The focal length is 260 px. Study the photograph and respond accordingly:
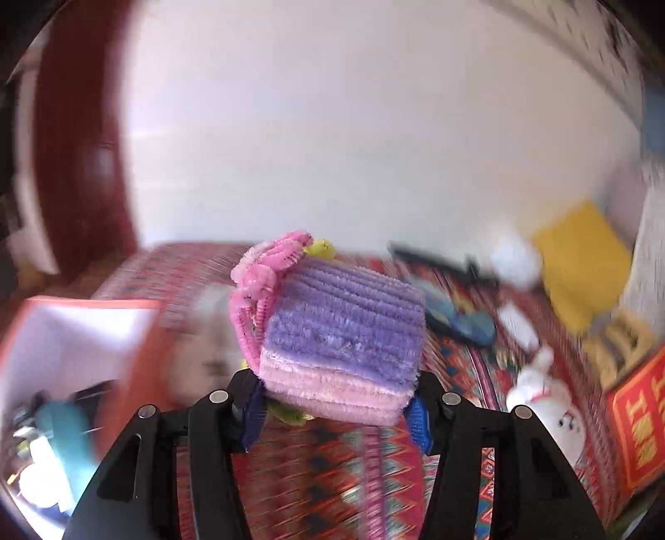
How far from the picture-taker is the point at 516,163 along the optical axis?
52.7 cm

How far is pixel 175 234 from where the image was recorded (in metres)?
0.768

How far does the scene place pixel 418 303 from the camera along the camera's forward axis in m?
0.105

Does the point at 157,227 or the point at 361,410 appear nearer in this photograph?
the point at 361,410

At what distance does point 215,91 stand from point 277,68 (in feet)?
0.597

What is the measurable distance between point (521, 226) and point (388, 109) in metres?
0.525

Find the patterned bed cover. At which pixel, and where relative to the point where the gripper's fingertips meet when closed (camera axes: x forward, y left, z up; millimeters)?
(353,477), offset (107, -24, -198)

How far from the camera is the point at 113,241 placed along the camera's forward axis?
1.143 m

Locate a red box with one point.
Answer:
[640, 419]

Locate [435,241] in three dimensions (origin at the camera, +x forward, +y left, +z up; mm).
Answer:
(695, -297, 113)

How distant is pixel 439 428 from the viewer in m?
0.068

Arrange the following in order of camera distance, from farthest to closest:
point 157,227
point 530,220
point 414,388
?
point 157,227, point 530,220, point 414,388

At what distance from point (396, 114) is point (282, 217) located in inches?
16.51

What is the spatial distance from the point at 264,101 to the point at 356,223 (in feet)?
1.379

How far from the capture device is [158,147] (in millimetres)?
593

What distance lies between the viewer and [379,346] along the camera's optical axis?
0.088m

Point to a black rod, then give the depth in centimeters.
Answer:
(440, 259), 69.3 centimeters

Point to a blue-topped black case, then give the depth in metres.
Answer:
(457, 320), 0.478 metres

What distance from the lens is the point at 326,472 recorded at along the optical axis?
0.241m

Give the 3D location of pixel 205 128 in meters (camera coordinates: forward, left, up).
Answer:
(0.567, 0.359, 0.429)

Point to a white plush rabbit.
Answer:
(544,394)

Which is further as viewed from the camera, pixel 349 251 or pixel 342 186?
pixel 349 251
